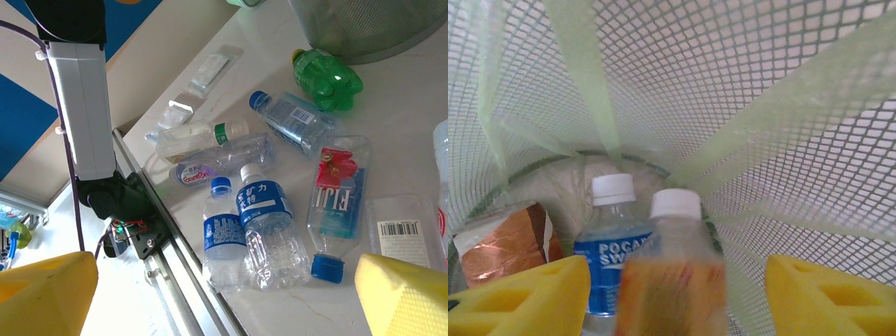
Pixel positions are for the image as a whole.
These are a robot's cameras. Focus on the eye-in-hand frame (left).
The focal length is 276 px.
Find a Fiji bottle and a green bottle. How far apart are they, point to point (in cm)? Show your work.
Fiji bottle: at (339, 192), depth ~ 28.9 cm
Green bottle: at (326, 74), depth ~ 35.8 cm
Offset across the image ~ 14.9 cm
Depth offset = 35.8 - 28.9 = 6.9 cm
Distance = sqrt(offset across the image**2 + depth offset**2) = sqrt(14.9**2 + 6.9**2) = 16.4 cm
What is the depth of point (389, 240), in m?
0.241
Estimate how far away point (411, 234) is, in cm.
23.3
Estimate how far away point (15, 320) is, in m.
0.060
